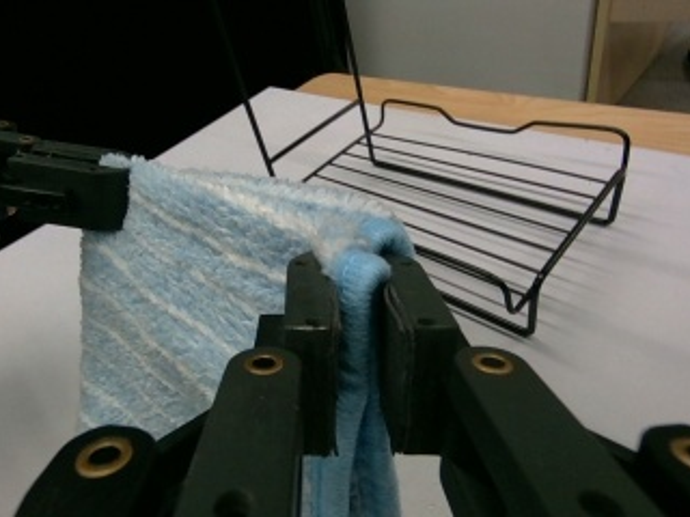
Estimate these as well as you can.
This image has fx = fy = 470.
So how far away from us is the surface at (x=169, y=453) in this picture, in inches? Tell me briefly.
The estimated depth of the surface at (x=169, y=453) from the camera is 2.3 inches.
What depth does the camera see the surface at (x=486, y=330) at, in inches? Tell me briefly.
The surface at (x=486, y=330) has a depth from the camera of 10.7 inches.
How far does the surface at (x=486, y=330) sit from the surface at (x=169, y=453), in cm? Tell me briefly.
The surface at (x=486, y=330) lies at a distance from the surface at (x=169, y=453) of about 23.5 centimetres.
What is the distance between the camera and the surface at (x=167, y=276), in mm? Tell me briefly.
In camera coordinates, the surface at (x=167, y=276) has a depth of 156 millimetres.
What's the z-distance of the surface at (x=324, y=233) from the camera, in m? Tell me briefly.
The z-distance from the camera to the surface at (x=324, y=233) is 0.114 metres.
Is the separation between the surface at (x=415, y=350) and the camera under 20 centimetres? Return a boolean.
true
